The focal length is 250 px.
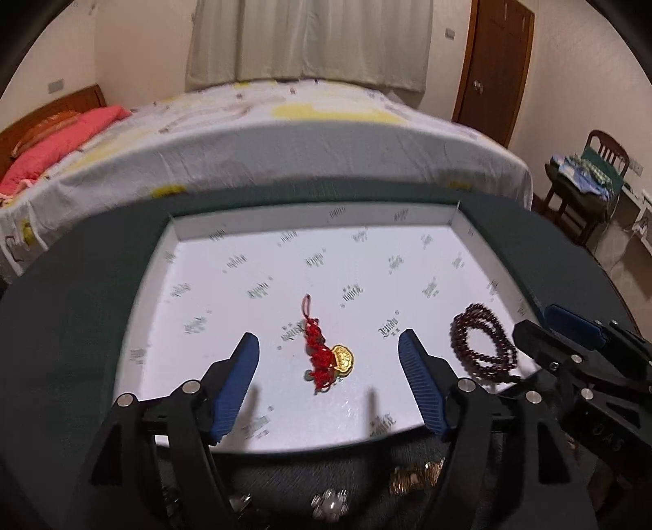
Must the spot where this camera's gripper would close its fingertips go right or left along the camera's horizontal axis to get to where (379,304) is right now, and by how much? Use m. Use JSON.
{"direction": "right", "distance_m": 0.041}

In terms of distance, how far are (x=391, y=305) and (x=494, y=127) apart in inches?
97.59

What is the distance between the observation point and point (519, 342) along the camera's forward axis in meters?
0.11

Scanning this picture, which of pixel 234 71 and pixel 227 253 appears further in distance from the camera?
pixel 234 71

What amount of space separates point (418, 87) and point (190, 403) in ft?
6.71

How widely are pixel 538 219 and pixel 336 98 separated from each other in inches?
25.20

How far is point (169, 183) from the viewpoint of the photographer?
1.156 feet

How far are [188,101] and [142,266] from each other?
109.9 centimetres

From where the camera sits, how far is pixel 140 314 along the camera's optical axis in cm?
15.0

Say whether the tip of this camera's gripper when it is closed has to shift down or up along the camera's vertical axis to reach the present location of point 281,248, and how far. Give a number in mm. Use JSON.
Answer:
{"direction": "up", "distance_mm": 58}

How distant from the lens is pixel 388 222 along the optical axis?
0.27 metres

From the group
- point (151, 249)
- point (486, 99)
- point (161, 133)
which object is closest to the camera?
point (151, 249)

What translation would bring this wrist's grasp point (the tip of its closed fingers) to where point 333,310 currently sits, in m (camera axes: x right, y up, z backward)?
(0.003, 0.006, -0.060)

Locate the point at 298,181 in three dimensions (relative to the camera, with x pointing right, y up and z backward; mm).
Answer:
(-51, 148, -386)

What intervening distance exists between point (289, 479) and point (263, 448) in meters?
0.03

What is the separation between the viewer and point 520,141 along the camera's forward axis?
1663 mm

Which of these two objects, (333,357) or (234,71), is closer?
(333,357)

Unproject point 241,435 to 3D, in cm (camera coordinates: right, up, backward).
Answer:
(-5.3, -9.8, -12.0)

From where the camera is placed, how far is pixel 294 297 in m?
0.20

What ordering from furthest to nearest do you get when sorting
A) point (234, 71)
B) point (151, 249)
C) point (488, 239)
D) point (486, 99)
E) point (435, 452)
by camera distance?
point (486, 99) > point (234, 71) > point (488, 239) > point (151, 249) > point (435, 452)

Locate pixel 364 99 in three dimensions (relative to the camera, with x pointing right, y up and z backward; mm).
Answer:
(116, 581, -686)

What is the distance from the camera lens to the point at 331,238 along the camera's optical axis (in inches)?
9.81

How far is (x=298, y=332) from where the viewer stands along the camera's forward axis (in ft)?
0.57

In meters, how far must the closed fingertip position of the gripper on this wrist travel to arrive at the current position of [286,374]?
0.05

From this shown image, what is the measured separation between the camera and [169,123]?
454mm

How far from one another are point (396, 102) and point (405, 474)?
6.603 ft

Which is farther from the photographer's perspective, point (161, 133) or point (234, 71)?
point (234, 71)
